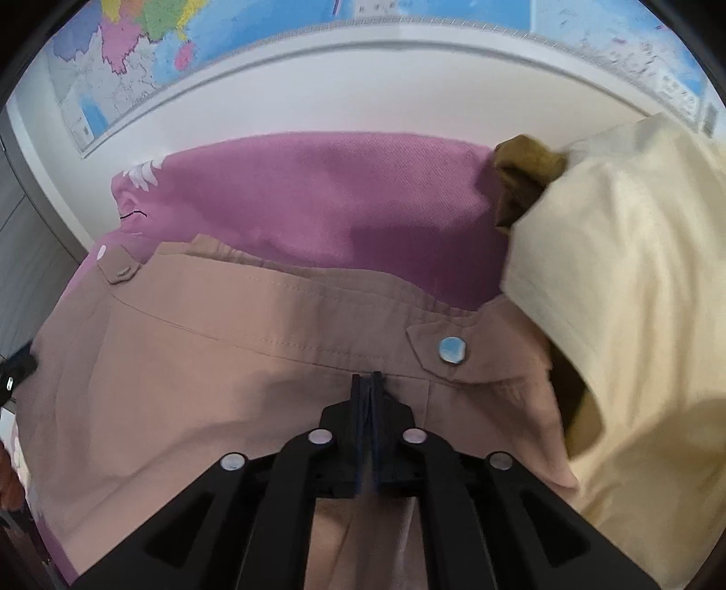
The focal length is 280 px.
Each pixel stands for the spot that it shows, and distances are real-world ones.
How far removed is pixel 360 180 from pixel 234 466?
190mm

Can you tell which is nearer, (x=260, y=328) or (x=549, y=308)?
(x=549, y=308)

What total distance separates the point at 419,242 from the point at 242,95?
0.651 feet

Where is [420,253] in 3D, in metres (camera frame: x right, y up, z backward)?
(0.042, 0.044, -0.209)

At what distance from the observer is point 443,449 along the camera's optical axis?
0.228 ft

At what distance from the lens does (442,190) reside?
173 millimetres

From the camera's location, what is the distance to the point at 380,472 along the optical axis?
2.67 inches

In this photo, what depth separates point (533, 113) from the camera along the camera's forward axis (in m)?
0.115

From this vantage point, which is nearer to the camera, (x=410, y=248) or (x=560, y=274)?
(x=560, y=274)

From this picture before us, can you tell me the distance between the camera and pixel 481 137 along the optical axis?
14.4 cm

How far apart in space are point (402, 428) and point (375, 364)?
0.038 metres

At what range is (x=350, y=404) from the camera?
9.6 centimetres

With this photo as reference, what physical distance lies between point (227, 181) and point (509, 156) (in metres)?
0.247

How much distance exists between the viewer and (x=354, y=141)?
0.570ft

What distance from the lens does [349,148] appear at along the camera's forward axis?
0.578 feet

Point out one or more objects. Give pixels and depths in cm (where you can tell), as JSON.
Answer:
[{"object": "pale button", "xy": [452, 349]}, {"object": "trousers", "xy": [203, 363], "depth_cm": 12.0}, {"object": "cream garment", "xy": [635, 272]}, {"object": "brown garment", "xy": [522, 173], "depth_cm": 10.6}, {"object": "pink sheet", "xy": [318, 195], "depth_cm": 20.9}]

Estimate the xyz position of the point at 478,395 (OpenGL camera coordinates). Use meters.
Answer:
(0.045, -0.034, -0.102)

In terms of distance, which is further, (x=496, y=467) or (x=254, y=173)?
(x=254, y=173)
